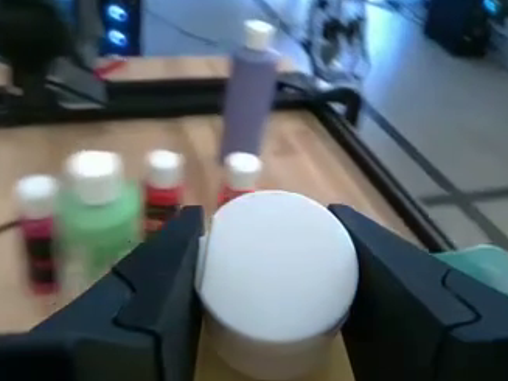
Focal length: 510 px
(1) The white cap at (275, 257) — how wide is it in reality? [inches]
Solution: about 1.0 inches
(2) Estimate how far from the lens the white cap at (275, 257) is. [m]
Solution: about 0.086 metres
